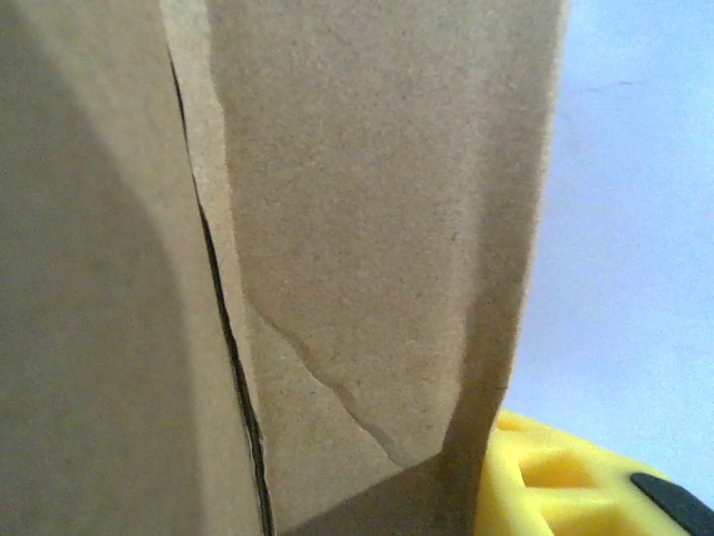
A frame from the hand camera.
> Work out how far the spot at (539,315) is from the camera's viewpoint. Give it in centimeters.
That's 30 centimeters.
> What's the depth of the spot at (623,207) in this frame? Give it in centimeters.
Roughly 26 centimeters.
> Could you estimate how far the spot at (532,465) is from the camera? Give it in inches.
Approximately 3 inches.
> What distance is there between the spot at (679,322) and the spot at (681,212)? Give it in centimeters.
approx 6 centimeters
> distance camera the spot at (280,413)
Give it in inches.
Its depth is about 3 inches.
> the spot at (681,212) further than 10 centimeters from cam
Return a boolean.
True
